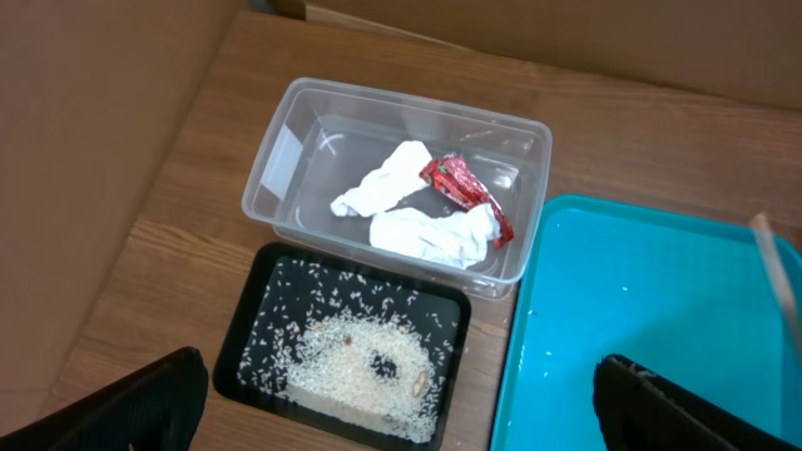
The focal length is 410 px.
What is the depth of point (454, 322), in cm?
49.2
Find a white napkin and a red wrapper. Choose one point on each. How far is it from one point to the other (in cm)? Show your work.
White napkin: pixel (391, 182), depth ≈ 51.6 cm
Red wrapper: pixel (446, 174), depth ≈ 50.9 cm
Difference in the image plane ≈ 6.9 cm
Depth difference = 51.6 − 50.9 = 0.7 cm
Straight-line distance = √(difference in the image plane² + depth difference²) = √(6.9² + 0.7²) = 6.9 cm
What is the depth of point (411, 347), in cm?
48.7
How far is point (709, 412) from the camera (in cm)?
6.6
